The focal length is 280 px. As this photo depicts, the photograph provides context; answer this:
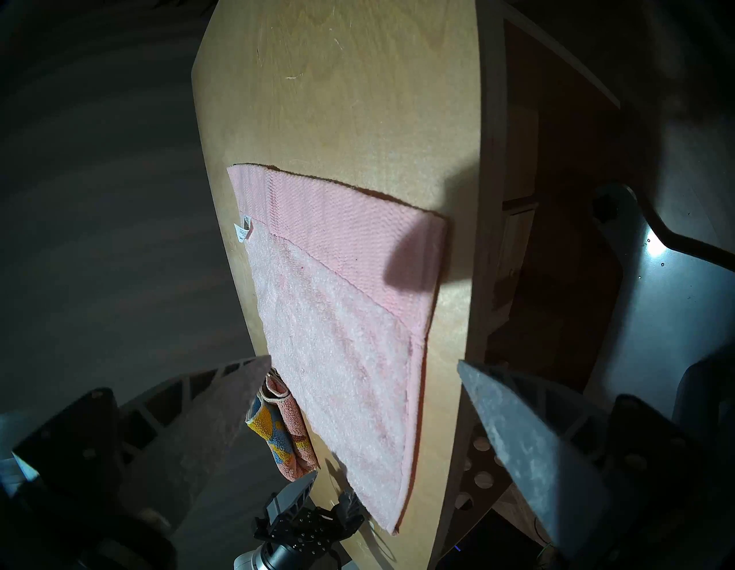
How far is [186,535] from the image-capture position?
1.290m

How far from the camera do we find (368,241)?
0.145 metres

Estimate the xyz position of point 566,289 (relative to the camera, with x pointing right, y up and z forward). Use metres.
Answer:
(0.534, -0.017, 0.683)

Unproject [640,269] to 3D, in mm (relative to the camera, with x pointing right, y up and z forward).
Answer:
(581, 28, 488)

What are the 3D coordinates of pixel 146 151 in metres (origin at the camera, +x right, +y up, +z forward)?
(-0.721, 0.437, 0.808)

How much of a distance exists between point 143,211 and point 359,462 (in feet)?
3.447

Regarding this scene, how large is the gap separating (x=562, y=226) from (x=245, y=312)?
78.5cm

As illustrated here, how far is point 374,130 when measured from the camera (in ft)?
0.411

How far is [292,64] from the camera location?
164 millimetres

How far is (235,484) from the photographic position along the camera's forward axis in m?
1.402

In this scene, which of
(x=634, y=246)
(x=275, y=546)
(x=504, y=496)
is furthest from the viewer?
(x=504, y=496)

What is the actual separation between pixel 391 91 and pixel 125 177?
1085 millimetres

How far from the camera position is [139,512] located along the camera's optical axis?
4.7 cm

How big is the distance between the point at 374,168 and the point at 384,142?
1.4 centimetres

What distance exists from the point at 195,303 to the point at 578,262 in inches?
50.57

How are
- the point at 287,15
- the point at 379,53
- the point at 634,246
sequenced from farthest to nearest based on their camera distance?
the point at 634,246, the point at 287,15, the point at 379,53

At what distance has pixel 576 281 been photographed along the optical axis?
65.3 centimetres

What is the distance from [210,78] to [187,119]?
698mm

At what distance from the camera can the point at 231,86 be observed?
27.0cm

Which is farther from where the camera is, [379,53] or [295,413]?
[295,413]

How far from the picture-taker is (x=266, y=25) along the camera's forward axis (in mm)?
175

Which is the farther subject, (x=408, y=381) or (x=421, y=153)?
(x=408, y=381)
